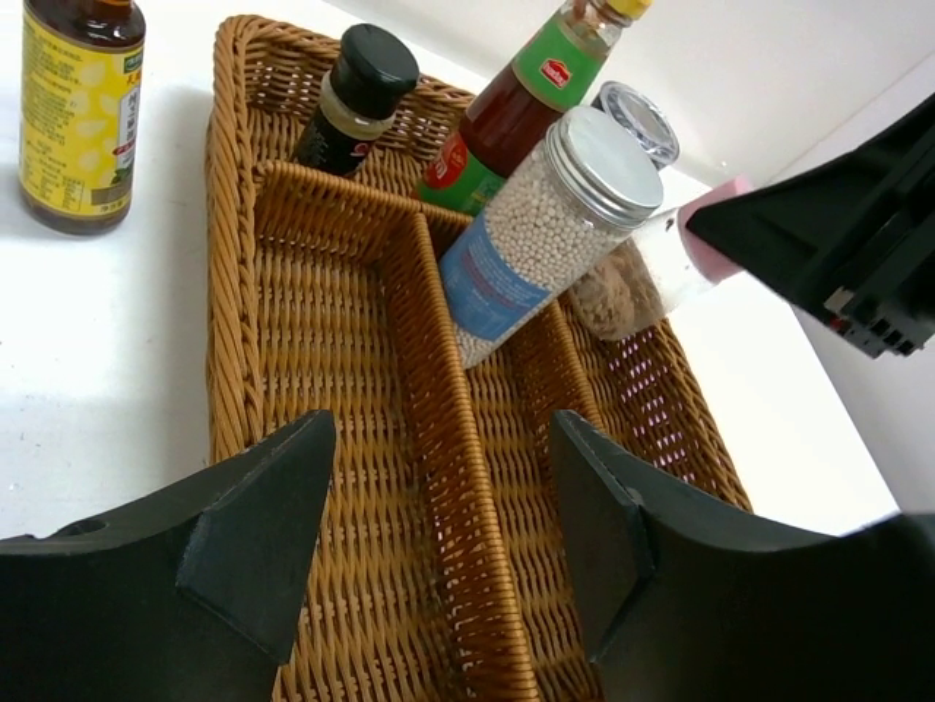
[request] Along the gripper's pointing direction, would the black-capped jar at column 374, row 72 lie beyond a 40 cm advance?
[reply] no
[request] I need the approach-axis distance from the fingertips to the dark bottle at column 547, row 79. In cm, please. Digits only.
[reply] 20.3
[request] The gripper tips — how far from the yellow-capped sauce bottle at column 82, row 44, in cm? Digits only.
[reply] 18.4
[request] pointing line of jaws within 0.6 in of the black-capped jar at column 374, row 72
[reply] no
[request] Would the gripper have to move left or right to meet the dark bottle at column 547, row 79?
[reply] right
